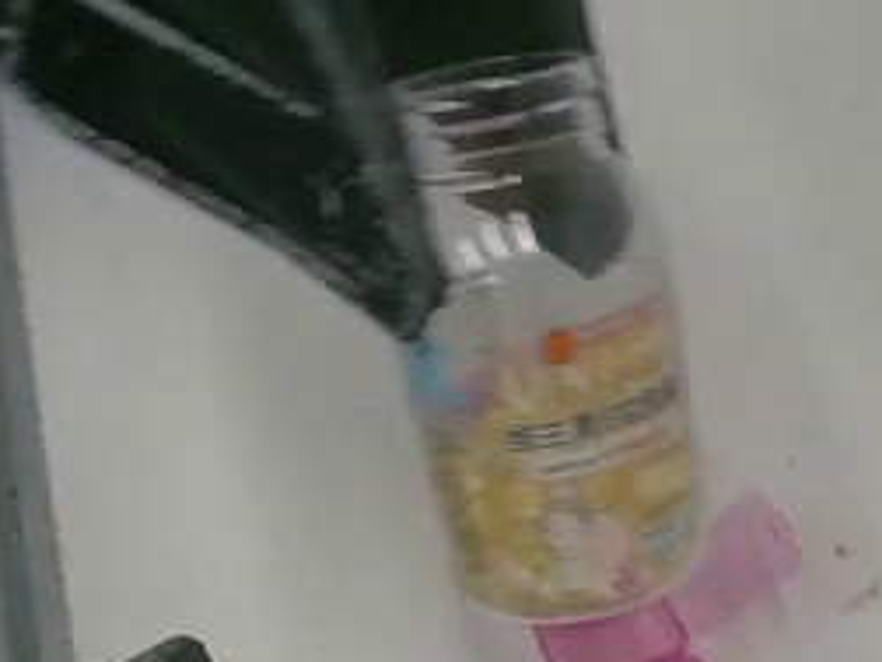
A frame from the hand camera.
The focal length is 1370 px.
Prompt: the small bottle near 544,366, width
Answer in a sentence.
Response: To fit around the small bottle near 544,366, the fingers should spread 46 mm.

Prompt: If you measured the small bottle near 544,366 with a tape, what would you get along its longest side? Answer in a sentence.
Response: The object referred to as the small bottle near 544,366 is roughly 98 mm long.

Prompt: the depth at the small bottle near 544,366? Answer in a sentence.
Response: Along the camera's viewing axis, the small bottle near 544,366 is 220 mm out.

